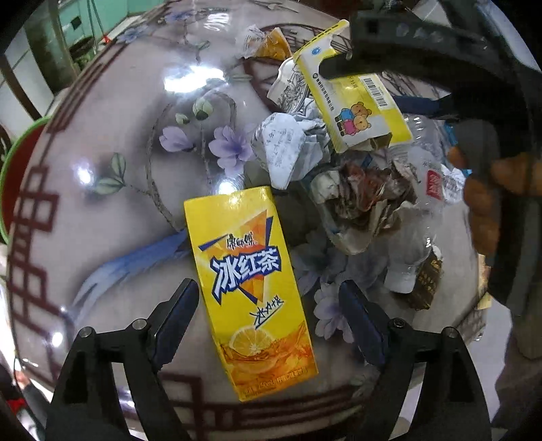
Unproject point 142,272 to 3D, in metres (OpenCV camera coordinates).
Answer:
(-0.098, 0.039, 0.138)

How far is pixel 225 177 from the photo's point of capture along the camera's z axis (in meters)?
0.173

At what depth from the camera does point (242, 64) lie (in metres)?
0.212

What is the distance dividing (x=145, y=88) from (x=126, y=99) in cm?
2.6

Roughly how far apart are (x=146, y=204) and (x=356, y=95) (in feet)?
0.606

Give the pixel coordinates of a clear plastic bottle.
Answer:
(420,210)

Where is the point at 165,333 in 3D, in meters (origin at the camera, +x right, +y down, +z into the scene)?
(-0.042, 0.046, 0.070)

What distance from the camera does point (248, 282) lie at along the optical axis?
0.422ft

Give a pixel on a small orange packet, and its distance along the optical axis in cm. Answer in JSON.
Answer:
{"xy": [271, 44], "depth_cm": 18.5}

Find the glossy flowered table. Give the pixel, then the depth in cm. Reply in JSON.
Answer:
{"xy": [111, 210], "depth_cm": 14.0}

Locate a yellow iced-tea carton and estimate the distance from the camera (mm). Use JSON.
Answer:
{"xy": [252, 289], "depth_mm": 129}

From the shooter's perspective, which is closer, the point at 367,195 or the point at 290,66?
the point at 367,195

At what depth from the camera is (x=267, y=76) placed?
216 millimetres

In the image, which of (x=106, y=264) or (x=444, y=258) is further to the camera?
(x=444, y=258)

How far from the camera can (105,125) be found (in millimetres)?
150

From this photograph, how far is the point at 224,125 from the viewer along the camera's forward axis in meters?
0.184

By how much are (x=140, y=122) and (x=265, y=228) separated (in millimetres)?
164

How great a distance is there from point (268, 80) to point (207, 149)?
0.129m

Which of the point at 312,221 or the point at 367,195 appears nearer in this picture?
the point at 367,195

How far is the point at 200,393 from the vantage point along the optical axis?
12.6 cm

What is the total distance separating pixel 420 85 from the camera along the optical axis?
1.307ft
